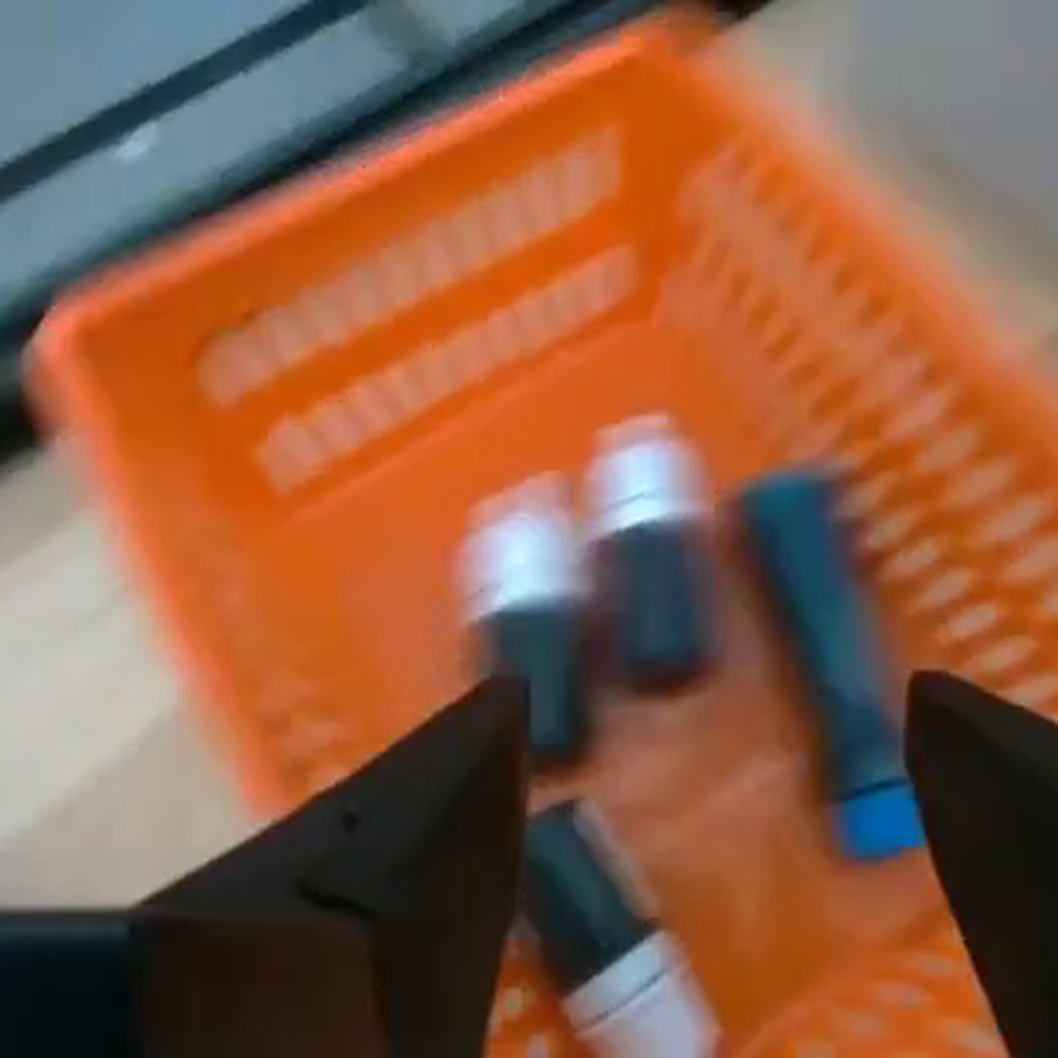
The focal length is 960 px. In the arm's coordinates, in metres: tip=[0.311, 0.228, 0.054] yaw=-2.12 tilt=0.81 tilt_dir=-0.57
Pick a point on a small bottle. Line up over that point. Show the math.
Small bottle: pixel (636, 1009)
Spot straight below the gripper: (684, 797)
Error right in the picture ≈ -0.009 m
Error up in the picture ≈ -0.031 m
Picture right, in the arm's axes = (cos(yaw), sin(yaw)) = (cos(-2.12), sin(-2.12)) = (-0.522, -0.853)
Picture up, in the arm's axes = (-sin(yaw), cos(yaw)) = (0.853, -0.522)
Move = error right × picture right + error up × picture up = -0.009 × (-0.522, -0.853) + (-0.031) × (0.853, -0.522) = (-0.022, 0.024) m
New position = tip + move = (0.311, 0.228) + (-0.022, 0.024) = (0.289, 0.252) m
Length of the move = √((-0.022)² + 0.024²) = 0.033 m
Lined up before moving (within 0.02 m)? 0.033 ≥ 0.02, so no
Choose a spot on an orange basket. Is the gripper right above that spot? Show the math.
Orange basket: pixel (603, 260)
Spot straight below the gripper: (684, 797)
Error right in the picture ≈ -0.014 m
Error up in the picture ≈ 0.094 m
Picture right, in the arm's axes = (cos(yaw), sin(yaw)) = (cos(-2.12), sin(-2.12)) = (-0.522, -0.853)
Picture up, in the arm's axes = (-sin(yaw), cos(yaw)) = (0.853, -0.522)
Move = error right × picture right + error up × picture up = -0.014 × (-0.522, -0.853) + 0.094 × (0.853, -0.522) = (0.087, -0.037) m
New position = tip + move = (0.311, 0.228) + (0.087, -0.037) = (0.398, 0.191) m
Length of the move = √(0.087² + (-0.037)²) = 0.095 m
Lined up (within 0.02 m)? 0.095 ≥ 0.02, so no
